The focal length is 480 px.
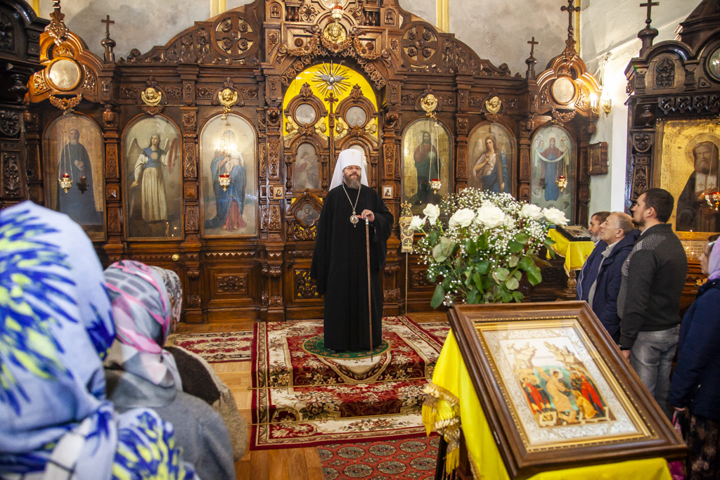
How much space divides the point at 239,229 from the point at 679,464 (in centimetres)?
601

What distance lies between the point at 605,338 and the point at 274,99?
594cm

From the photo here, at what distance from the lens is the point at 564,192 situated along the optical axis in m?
8.41

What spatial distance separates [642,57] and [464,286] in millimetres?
4917

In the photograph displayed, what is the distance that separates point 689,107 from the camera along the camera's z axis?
5.77 meters

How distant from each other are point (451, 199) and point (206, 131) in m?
3.87

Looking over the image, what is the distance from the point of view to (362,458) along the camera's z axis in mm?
3654

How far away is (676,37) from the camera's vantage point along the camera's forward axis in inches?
240

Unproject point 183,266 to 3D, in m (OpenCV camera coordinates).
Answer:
(-2.65, 0.39, 7.27)

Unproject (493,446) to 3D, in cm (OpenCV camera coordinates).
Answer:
(53, 82, 192)

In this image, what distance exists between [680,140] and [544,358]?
17.2ft

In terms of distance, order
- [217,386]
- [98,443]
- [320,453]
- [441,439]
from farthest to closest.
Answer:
[320,453]
[441,439]
[217,386]
[98,443]

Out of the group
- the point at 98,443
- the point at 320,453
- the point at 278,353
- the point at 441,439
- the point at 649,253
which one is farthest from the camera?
the point at 278,353

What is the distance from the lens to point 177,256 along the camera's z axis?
23.6ft

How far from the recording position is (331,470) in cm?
346

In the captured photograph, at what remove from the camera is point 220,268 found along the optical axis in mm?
7352

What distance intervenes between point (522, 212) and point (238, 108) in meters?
5.98

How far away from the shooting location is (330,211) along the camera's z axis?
18.1ft

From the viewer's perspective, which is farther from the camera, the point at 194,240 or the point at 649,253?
the point at 194,240

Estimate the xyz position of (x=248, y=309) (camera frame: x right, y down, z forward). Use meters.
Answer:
(-1.70, 1.06, 7.38)

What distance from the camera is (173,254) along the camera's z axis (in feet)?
23.6

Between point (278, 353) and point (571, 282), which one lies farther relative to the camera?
point (571, 282)

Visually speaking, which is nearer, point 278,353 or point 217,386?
point 217,386
